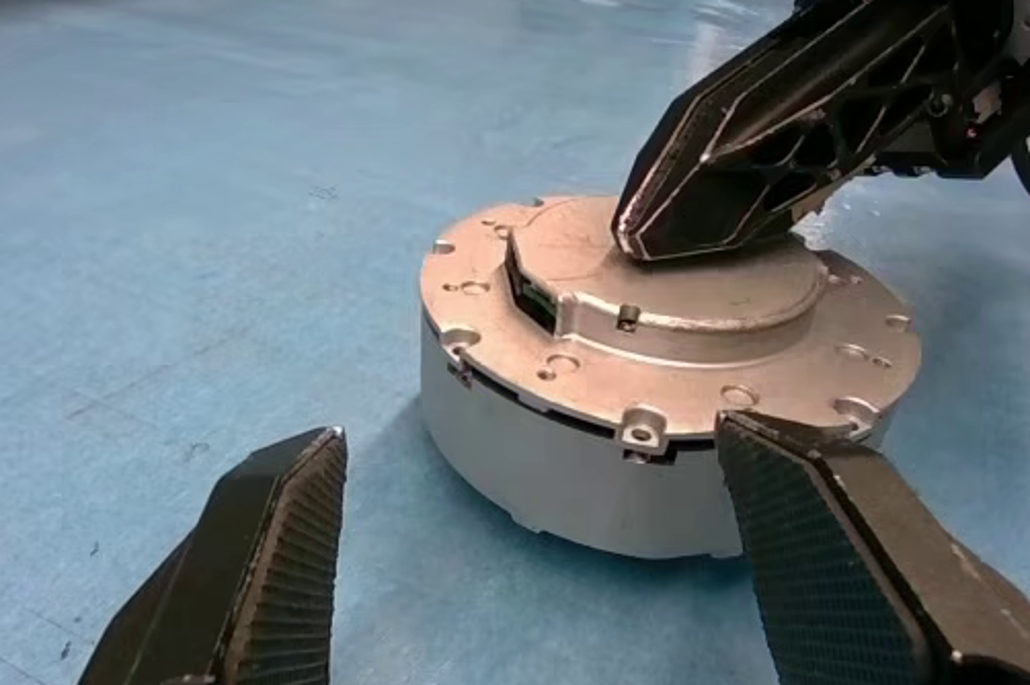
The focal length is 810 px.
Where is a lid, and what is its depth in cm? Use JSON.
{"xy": [723, 302], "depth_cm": 13.5}
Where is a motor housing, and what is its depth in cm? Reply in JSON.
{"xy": [620, 468], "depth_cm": 12.6}
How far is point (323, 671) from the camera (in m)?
0.097
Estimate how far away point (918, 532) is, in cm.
7.1
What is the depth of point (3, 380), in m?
0.185
